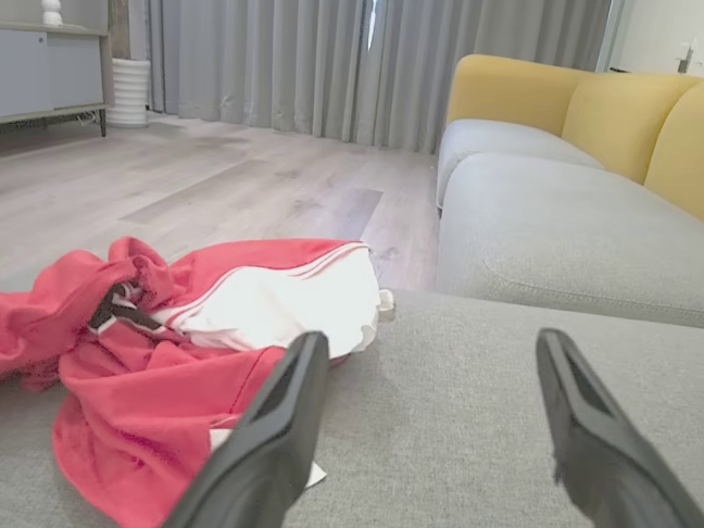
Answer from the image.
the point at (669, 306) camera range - 0.63 metres
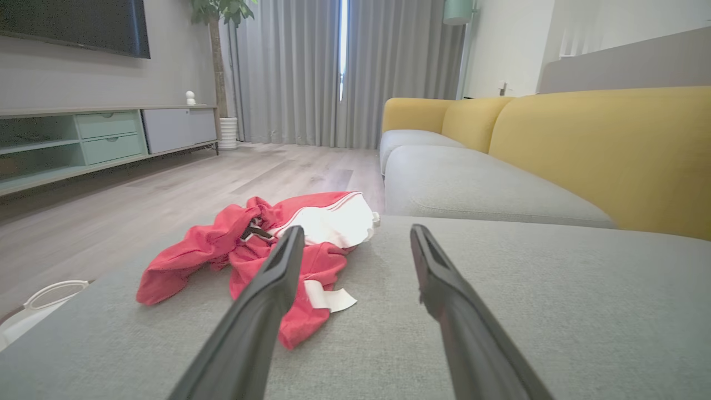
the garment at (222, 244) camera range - 0.29 metres
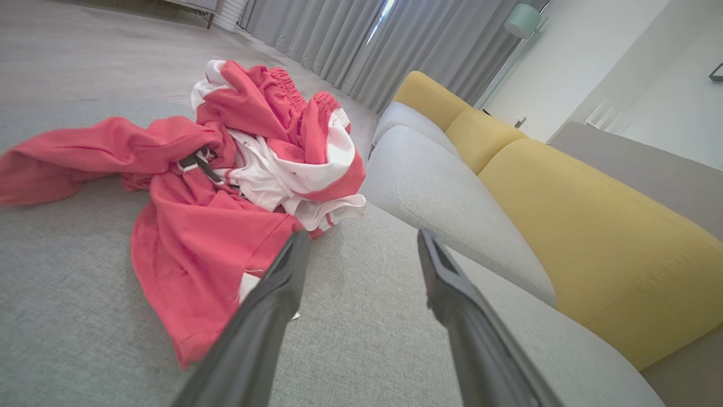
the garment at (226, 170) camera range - 0.23 metres
